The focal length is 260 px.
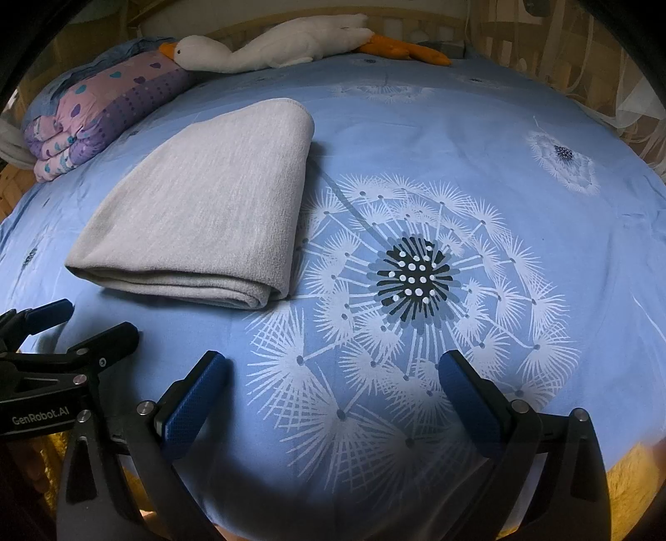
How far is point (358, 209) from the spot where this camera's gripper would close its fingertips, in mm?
88

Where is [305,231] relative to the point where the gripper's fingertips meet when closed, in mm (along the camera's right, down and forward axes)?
(-17, -65, 20)

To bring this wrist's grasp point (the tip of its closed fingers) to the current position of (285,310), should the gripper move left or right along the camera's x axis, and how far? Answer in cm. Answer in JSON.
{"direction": "left", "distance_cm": 2.2}

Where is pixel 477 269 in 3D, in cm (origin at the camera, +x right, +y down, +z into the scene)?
(8.4, -0.6, 13.1)

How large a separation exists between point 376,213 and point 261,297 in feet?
0.299

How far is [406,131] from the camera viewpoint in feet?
0.759

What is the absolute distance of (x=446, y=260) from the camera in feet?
0.441

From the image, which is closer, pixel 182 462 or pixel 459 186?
pixel 182 462

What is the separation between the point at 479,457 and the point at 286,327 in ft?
0.338

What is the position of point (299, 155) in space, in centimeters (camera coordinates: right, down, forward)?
(-2.1, -7.9, 14.7)

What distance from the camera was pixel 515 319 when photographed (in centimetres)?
11.1

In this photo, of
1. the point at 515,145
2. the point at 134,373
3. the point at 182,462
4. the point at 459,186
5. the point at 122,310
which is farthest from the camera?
the point at 515,145

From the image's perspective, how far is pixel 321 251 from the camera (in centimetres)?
14.0

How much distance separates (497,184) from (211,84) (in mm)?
883

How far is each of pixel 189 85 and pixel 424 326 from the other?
3.513 ft

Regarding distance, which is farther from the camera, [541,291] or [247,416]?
[541,291]

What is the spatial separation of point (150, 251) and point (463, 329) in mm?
162

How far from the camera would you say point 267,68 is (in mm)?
632

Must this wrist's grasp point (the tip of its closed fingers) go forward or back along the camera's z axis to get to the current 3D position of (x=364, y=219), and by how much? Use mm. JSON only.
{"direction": "forward", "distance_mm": 25}

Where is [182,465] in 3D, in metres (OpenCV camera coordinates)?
(-0.064, 0.080, 0.075)

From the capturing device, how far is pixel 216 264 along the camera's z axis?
10.3 cm

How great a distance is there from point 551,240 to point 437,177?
10.6 centimetres

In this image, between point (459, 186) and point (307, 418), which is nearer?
point (307, 418)

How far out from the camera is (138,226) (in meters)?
0.126

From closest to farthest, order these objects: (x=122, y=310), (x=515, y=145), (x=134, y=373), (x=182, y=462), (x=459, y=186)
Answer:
(x=182, y=462) < (x=134, y=373) < (x=122, y=310) < (x=459, y=186) < (x=515, y=145)

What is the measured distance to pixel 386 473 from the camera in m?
0.074

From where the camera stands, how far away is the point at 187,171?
15.3 cm
